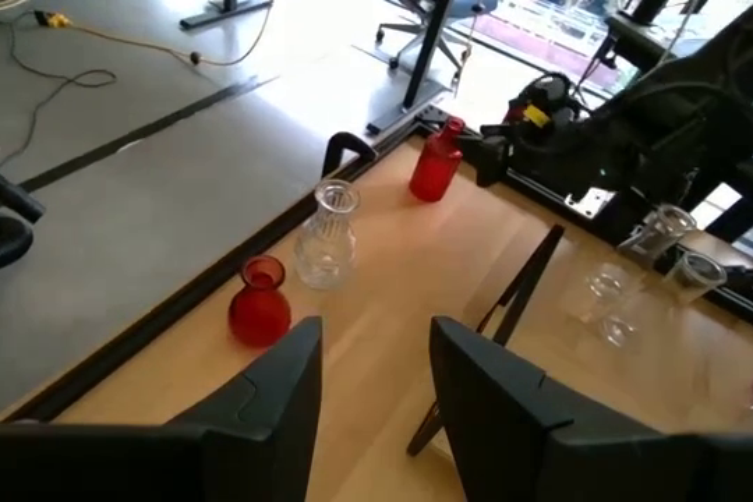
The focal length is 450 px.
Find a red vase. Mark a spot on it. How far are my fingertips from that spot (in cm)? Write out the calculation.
Where the fingertips would meet: at (375, 334), depth ≈ 11.0 cm
Red vase: at (260, 306), depth ≈ 45.8 cm
Forward = object depth - fingertip depth = 45.8 - 11.0 = 34.8 cm
Right of the fingertips ≈ -8.4 cm
Down from the fingertips ≈ 3.2 cm
Total distance = √(forward² + right² + down²) = √(34.8² + (-8.4)² + 3.2²) = 35.9 cm
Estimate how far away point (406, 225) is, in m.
0.660
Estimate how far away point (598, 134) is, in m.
0.442
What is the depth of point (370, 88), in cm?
256.8
